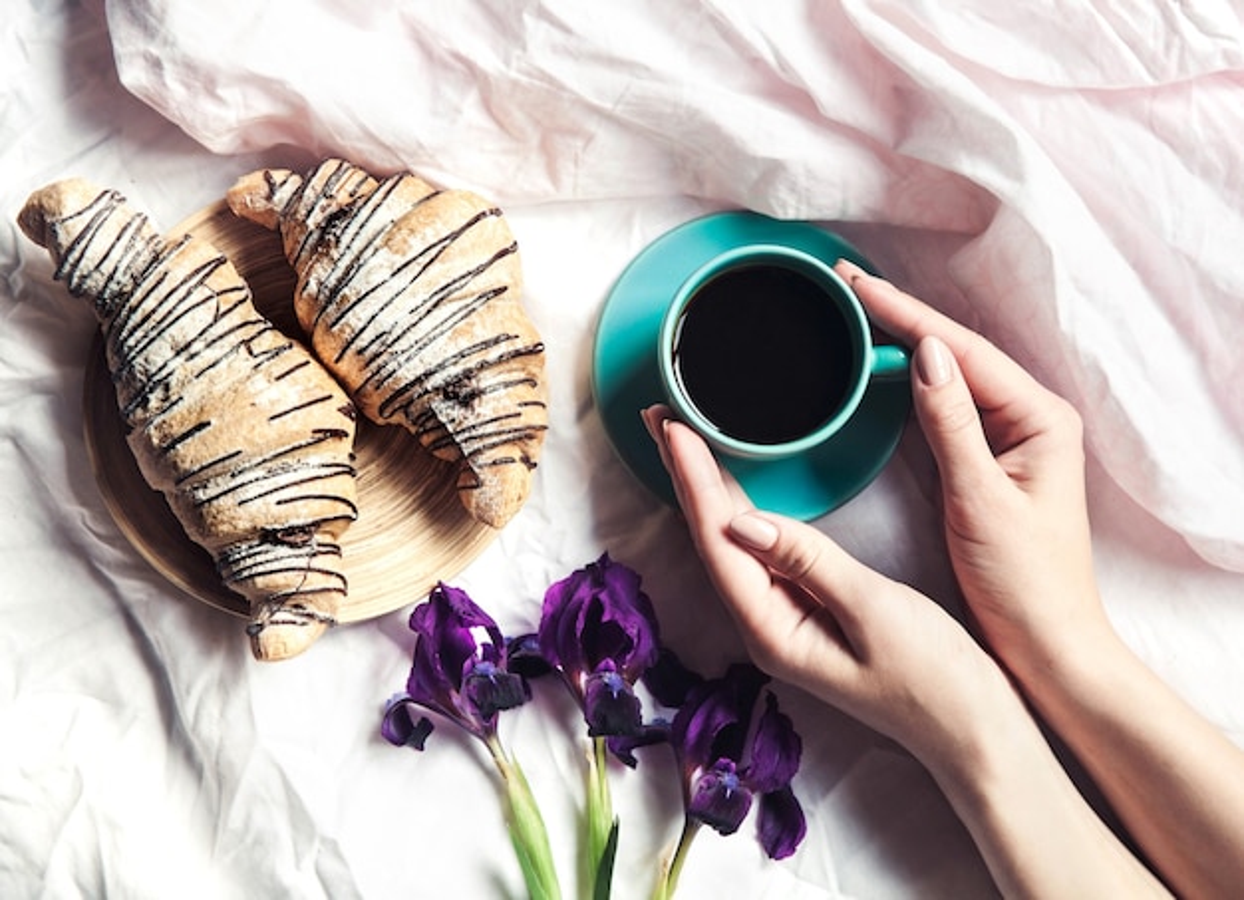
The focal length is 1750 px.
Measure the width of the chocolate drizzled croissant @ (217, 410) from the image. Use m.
~0.08 metres
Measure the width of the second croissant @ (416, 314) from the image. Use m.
~0.09 metres
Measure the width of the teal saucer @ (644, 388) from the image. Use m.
~0.14 metres
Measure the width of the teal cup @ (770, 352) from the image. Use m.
~0.09 metres
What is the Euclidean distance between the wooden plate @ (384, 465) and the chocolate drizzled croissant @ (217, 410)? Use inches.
~3 inches
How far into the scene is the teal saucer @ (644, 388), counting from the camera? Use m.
~0.77 metres
